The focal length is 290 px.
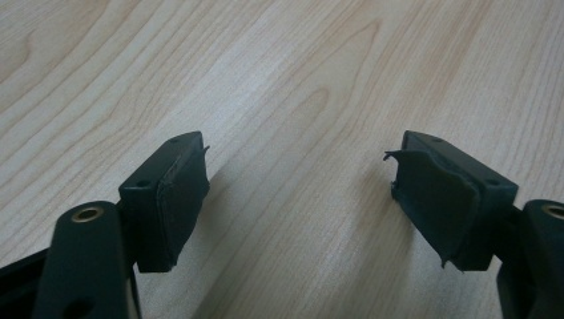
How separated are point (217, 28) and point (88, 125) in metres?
0.072

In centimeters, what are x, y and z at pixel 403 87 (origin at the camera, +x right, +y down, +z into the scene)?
(5.3, -3.2, 12.5)

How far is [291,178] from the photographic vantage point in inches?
4.25

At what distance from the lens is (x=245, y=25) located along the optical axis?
139 millimetres

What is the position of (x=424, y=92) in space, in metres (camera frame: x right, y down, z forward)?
(0.062, -0.029, 0.124)

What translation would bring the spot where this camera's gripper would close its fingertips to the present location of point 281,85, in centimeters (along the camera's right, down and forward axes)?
(-1.0, -3.4, 1.3)

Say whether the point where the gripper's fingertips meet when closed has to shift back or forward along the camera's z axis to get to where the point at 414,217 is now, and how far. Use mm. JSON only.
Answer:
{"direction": "back", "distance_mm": 24}

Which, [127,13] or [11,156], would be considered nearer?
[11,156]

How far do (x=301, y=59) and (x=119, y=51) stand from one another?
0.084 m

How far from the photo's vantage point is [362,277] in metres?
0.095

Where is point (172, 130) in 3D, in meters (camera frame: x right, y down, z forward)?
(-0.044, -0.012, 0.115)

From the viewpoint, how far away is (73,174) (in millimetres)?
108

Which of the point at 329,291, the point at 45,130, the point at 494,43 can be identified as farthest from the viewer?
the point at 494,43

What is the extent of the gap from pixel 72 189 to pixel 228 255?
0.209 ft

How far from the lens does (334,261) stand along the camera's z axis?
9.7 centimetres

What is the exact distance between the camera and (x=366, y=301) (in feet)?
0.301

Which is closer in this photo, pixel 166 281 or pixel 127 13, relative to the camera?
pixel 166 281

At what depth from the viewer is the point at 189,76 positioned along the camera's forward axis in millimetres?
126

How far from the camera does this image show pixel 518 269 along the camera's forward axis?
62 millimetres

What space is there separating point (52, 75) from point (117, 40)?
3.2 centimetres

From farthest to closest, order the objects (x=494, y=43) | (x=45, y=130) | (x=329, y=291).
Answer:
(x=494, y=43) > (x=45, y=130) > (x=329, y=291)

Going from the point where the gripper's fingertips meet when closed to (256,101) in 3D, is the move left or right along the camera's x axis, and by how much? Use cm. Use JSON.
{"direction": "left", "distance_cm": 2.1}

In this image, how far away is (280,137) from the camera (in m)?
0.115

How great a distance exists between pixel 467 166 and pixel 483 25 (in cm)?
11.0

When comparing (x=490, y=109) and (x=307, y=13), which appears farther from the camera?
(x=307, y=13)

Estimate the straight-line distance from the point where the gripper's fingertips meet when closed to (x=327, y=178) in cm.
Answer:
1.0

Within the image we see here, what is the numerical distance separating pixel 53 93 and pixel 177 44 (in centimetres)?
5.6
